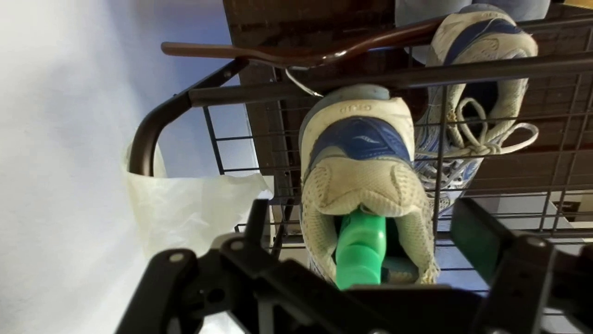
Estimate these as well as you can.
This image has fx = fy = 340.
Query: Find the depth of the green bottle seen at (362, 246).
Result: 7.1 inches
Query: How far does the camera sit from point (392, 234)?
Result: 9.0 inches
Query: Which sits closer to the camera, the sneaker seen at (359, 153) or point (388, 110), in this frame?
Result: the sneaker seen at (359, 153)
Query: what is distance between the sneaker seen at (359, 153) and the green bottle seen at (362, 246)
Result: 2.0 inches
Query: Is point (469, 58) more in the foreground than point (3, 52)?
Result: yes
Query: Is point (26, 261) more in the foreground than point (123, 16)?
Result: yes
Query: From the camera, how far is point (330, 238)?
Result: 8.7 inches
